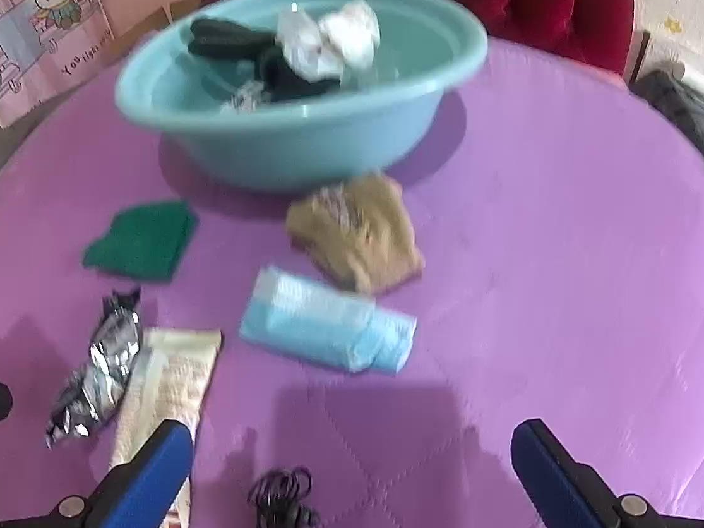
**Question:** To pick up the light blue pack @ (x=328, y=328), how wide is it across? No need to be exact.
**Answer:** 4 cm

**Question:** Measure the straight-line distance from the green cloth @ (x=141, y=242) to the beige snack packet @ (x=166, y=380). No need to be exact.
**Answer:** 11 cm

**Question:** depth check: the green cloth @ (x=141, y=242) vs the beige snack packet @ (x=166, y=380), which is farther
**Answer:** the green cloth

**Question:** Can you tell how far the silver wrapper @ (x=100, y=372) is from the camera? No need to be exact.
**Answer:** 19 cm

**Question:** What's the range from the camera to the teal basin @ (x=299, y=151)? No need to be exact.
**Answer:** 20 cm

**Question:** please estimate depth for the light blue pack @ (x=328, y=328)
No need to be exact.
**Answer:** 18 cm

